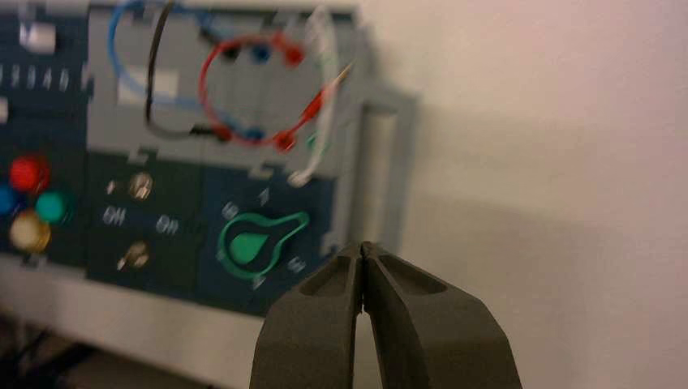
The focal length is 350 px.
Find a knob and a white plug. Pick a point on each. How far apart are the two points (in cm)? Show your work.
Knob: pixel (29, 231), depth ≈ 27.1 cm
White plug: pixel (36, 34), depth ≈ 24.6 cm
Offset across the image ≈ 14.7 cm
Depth offset = 27.1 − 24.6 = 2.5 cm
Distance = √(offset across the image² + depth offset²) = √(14.7² + 2.5²) = 14.9 cm
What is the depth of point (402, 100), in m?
0.216
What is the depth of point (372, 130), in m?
0.246
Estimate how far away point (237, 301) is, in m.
0.253
